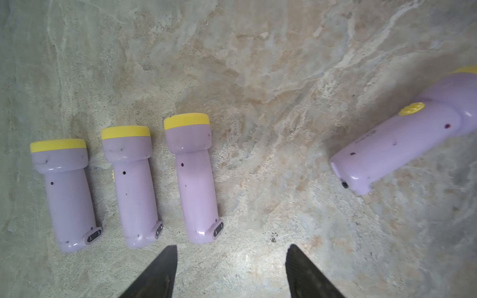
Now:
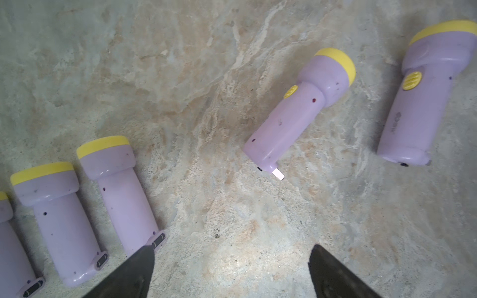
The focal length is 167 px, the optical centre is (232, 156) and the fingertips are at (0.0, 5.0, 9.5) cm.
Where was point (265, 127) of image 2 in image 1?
[369, 142]
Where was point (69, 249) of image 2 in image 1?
[137, 212]
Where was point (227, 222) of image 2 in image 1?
[287, 229]
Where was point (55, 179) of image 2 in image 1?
[136, 143]
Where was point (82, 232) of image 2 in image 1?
[149, 199]
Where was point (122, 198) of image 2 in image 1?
[195, 177]
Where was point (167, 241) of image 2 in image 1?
[222, 230]
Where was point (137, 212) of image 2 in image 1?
[207, 195]
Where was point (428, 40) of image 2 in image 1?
out of view
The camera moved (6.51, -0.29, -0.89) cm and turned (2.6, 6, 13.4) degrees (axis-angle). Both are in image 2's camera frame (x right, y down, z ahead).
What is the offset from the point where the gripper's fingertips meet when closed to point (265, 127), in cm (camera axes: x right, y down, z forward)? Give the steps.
Same point in image 1: (369, 142)
Lens distortion: small
With the camera's turn undone = (369, 142) rotated by (-2.6, -6, -13.4) degrees = (336, 123)
Parallax in x = 336 - 265 = 71 px
Pixels from centre = 336 - 232 = 104 px
Depth = (focal length × move right - pixels from centre × move ahead) / parallax = (167 × 6.51 - 104 × (-0.89)) / 71 = (1087.17 - (-92.56)) / 71 = 1179.73 / 71 = 16.6 cm
Right of the camera ≈ 3.3 cm
Down from the camera ≈ -2.6 cm
Offset = (right, down, depth) - fingertips = (3.3, -2.6, 16.6) - (0.0, 5.0, 9.5) = (3.3, -7.6, 7.1) cm
Between the fingers? no
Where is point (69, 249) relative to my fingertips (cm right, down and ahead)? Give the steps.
Same point in image 1: (137, 212)
Lens distortion: small
With the camera's turn undone = (137, 212) rotated by (-2.6, -6, -13.4) degrees = (129, 249)
Parallax in x = 129 - 69 = 60 px
Pixels from centre = 129 - 232 = -103 px
Depth = (focal length × move right - pixels from centre × move ahead) / parallax = (167 × 6.51 - (-103) × (-0.89)) / 60 = (1087.17 - 91.67) / 60 = 995.5 / 60 = 16.6 cm
Right of the camera ≈ -16.2 cm
Down from the camera ≈ 8.7 cm
Offset = (right, down, depth) - fingertips = (-16.2, 8.7, 16.6) - (0.0, 5.0, 9.5) = (-16.2, 3.7, 7.1) cm
Between the fingers? no
